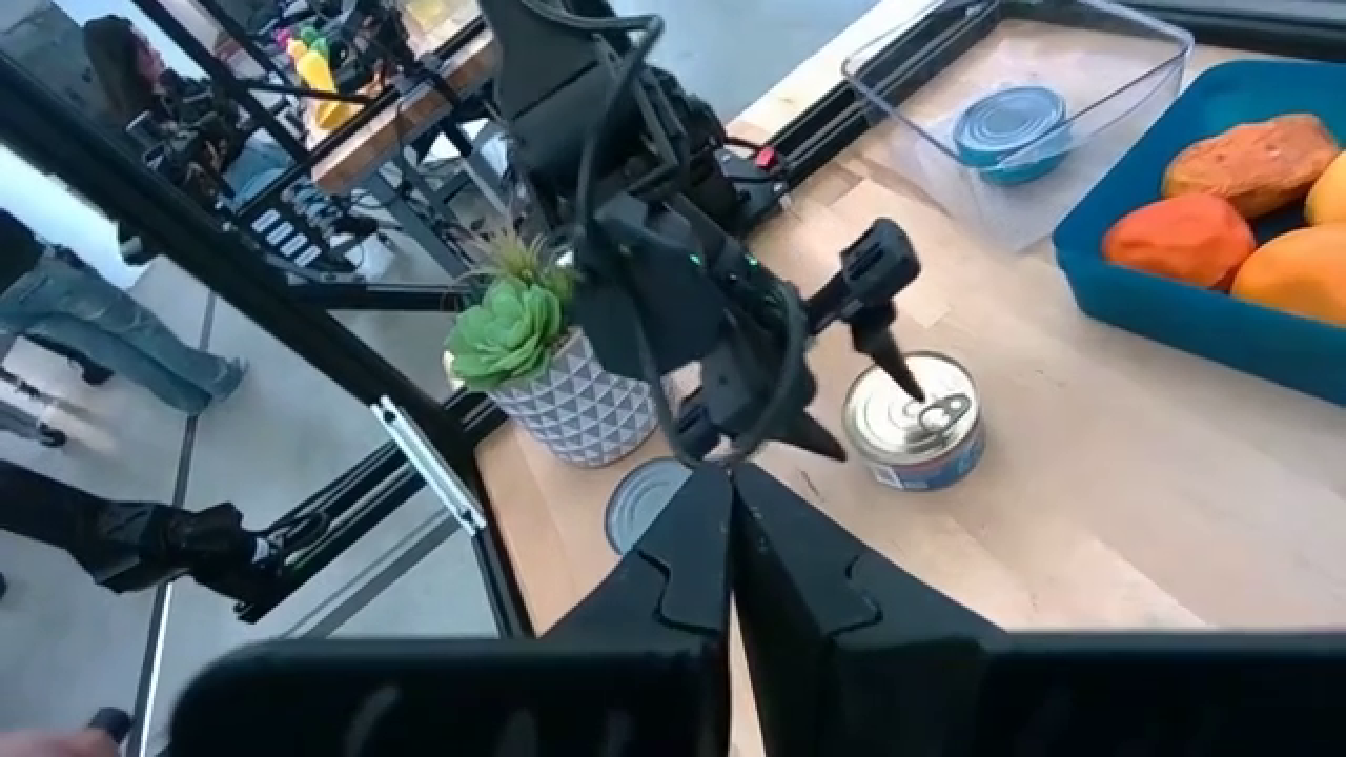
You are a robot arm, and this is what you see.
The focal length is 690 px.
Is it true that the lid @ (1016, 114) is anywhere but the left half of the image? yes
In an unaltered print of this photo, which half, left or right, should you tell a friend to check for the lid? right
